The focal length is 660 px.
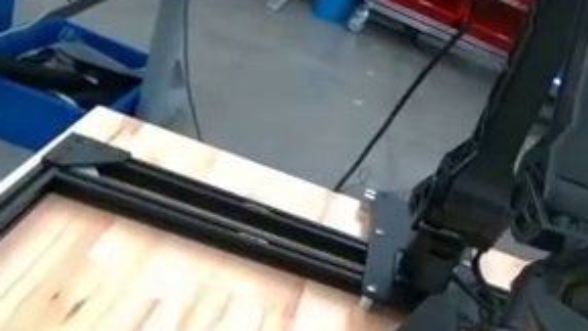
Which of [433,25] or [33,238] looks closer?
[33,238]

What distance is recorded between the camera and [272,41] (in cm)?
376.5

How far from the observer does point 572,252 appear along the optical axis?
0.343 m

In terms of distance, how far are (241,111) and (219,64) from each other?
17.65 inches

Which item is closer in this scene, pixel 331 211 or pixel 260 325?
pixel 260 325

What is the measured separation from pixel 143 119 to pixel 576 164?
2.020 m

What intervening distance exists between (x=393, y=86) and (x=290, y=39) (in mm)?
636

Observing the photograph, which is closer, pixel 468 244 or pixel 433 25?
pixel 468 244

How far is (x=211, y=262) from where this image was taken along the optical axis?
0.639m

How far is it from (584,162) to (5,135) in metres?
2.091

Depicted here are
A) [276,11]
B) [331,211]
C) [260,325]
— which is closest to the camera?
[260,325]

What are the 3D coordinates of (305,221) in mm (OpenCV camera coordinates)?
(14, 60, 709)

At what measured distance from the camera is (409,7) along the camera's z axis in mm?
4305

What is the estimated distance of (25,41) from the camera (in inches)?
94.49

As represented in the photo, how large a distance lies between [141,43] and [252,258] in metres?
2.600

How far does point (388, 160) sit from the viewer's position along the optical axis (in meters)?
2.961

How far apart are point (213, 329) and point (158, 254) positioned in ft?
0.334

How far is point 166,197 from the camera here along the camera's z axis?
2.283 ft

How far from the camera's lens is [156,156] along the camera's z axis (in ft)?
2.492

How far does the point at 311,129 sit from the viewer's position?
9.817 ft

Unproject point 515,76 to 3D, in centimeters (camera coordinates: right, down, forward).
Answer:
(19.0, -7.7, 55.0)

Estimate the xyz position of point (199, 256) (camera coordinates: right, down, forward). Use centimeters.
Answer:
(-8.5, 8.6, 64.3)

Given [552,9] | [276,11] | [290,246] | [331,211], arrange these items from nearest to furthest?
[552,9] → [290,246] → [331,211] → [276,11]
